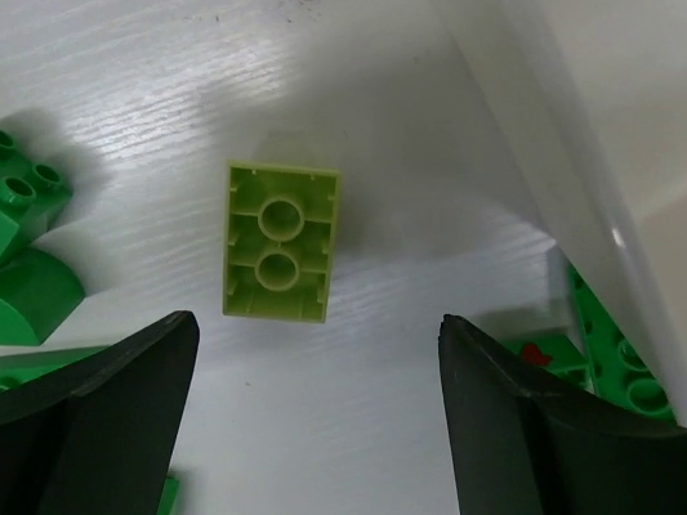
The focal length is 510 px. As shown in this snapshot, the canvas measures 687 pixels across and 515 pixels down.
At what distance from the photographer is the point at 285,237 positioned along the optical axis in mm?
144

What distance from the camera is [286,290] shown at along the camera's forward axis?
152 millimetres

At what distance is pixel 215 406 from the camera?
0.194 m

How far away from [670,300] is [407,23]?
0.437 ft

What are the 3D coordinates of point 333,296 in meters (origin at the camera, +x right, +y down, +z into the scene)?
(-0.004, 0.014, 0.177)

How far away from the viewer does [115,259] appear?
169mm

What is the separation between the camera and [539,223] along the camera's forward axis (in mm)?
169

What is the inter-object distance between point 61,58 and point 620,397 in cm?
20.8

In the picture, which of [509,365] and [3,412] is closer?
[3,412]

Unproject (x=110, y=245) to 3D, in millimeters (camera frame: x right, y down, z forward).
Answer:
(-78, -4, 167)

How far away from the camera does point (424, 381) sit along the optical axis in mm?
192

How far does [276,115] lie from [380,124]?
0.104 feet

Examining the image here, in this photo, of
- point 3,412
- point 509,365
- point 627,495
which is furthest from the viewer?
point 509,365

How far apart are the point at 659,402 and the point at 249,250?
0.144 metres

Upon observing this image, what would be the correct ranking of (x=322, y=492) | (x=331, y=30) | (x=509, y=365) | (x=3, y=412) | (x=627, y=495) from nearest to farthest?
(x=627, y=495) < (x=3, y=412) < (x=509, y=365) < (x=331, y=30) < (x=322, y=492)

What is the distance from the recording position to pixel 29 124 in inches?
5.94

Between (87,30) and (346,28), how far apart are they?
0.073 meters

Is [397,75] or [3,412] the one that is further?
[397,75]

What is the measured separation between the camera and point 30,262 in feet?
0.522

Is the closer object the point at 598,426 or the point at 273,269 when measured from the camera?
the point at 598,426

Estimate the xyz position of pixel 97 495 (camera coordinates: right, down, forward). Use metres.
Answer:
(-0.045, 0.044, 0.090)

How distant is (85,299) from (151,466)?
8.2 cm

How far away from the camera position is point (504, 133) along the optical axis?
0.511 feet
